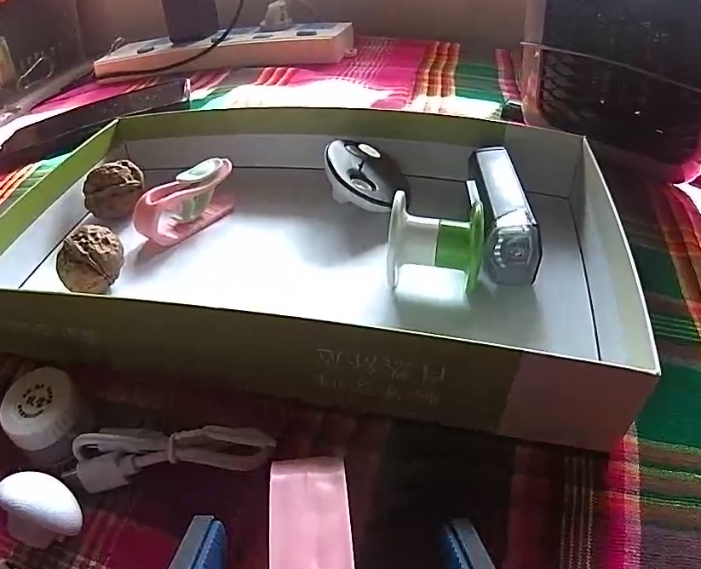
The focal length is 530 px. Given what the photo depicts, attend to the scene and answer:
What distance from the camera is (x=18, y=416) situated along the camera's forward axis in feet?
0.43

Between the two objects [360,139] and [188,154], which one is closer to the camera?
[360,139]

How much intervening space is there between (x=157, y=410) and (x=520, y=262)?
5.17 inches

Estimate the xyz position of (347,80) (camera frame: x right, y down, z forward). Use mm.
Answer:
(-1, -159, 386)

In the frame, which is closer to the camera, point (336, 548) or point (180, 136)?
point (336, 548)

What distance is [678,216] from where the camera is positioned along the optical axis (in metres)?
0.24

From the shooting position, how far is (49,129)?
0.35 metres

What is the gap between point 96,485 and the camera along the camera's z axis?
12.7cm

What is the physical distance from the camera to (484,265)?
7.32 inches

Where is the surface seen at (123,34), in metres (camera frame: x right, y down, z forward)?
(-0.297, -0.361, 0.617)

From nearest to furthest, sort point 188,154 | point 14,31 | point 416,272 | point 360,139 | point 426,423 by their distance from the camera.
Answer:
point 426,423 < point 416,272 < point 360,139 < point 188,154 < point 14,31

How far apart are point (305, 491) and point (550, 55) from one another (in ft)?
0.85

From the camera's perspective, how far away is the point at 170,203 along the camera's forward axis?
0.21 metres

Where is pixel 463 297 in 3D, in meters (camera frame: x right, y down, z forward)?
(0.040, 0.004, 0.185)

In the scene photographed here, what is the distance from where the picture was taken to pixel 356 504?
0.13 metres

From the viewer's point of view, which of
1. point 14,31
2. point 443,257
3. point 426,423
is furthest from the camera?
point 14,31

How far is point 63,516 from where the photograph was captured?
0.354 ft

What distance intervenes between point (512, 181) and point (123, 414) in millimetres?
165

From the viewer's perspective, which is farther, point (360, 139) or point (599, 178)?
point (360, 139)

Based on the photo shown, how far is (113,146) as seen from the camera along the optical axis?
0.26 m

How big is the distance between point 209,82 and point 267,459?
380 millimetres

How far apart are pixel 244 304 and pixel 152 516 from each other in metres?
0.08

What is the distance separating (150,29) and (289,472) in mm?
680
